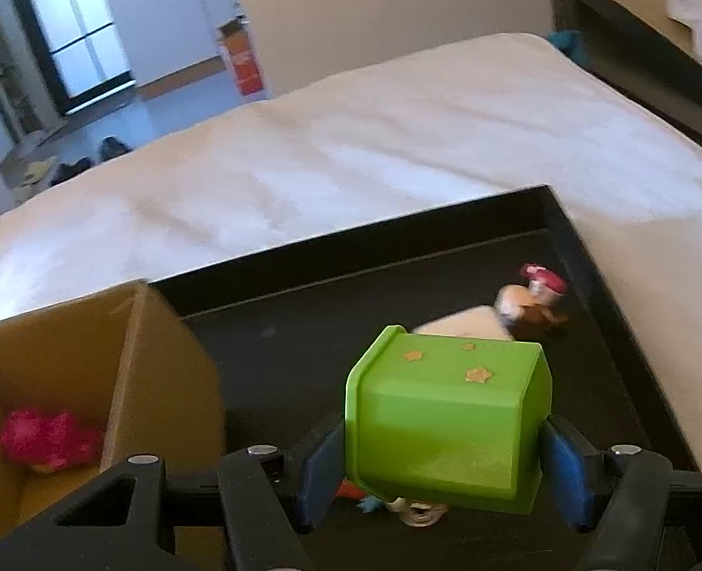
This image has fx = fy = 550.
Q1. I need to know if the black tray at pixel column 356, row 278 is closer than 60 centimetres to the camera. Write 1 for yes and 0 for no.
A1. 1

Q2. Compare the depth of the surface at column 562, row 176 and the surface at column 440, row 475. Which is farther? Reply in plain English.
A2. It would be the surface at column 562, row 176.

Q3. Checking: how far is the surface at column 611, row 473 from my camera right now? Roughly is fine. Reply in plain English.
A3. It's 8 centimetres away.

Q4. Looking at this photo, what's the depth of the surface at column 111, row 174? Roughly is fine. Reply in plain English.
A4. Maybe 63 centimetres.

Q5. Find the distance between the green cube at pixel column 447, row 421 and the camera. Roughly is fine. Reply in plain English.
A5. Close to 12 centimetres.

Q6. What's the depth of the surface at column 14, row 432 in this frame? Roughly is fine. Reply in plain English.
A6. I'd estimate 25 centimetres.

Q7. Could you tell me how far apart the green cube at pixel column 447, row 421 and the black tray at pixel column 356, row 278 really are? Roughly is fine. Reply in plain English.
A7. ~22 centimetres

